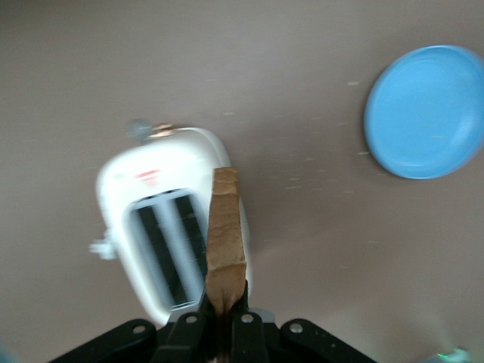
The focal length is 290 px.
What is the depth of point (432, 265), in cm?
53.8
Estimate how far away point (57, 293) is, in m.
0.50
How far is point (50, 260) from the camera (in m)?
0.49
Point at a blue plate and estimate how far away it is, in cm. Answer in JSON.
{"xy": [424, 113], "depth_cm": 46.1}
